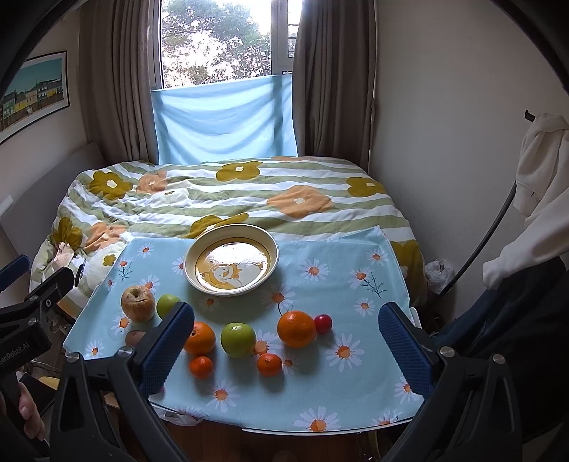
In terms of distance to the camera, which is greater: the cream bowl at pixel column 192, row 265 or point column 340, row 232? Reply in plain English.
Looking at the cream bowl at pixel column 192, row 265 and point column 340, row 232, the one further back is point column 340, row 232.
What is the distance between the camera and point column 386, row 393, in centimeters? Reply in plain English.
From where the picture was taken, point column 386, row 393 is about 24.5 cm away.
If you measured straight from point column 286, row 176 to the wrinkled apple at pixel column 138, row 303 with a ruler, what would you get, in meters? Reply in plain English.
The Euclidean distance from point column 286, row 176 to the wrinkled apple at pixel column 138, row 303 measures 1.000 m.
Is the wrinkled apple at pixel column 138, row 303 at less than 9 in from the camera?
no
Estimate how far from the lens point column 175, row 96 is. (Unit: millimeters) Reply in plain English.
Point column 175, row 96 has a depth from the camera of 1209 mm.
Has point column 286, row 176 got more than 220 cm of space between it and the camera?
no
